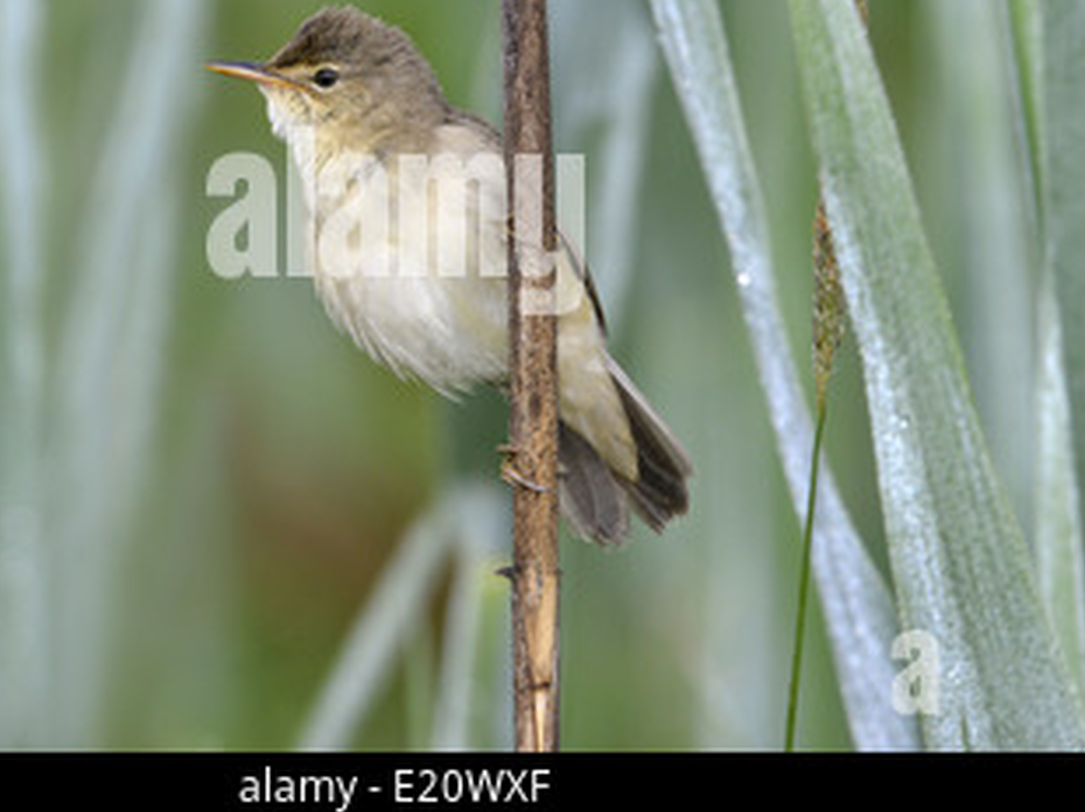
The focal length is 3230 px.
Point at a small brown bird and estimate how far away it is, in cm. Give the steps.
Pixel: (449, 253)
Opposite edges: (288, 43), (659, 526)
Size in the image = √((659 - 288)² + (526 - 43)²) = 609 px
True size ≈ 11.5 cm
Depth = focal length · true size / size in the image = 3230 · 11.5 / 609 = 61.0 cm
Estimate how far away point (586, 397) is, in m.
0.640
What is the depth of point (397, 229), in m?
0.606
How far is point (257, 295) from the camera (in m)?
0.724
